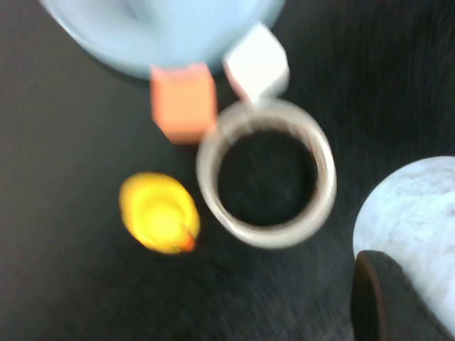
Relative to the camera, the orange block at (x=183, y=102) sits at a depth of 30.0 cm.
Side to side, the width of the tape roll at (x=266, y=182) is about 9.7 cm.
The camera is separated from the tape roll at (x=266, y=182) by 32.0 cm.
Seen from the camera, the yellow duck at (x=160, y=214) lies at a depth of 29.7 cm.
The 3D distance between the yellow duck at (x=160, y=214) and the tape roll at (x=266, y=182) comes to 8.1 cm.
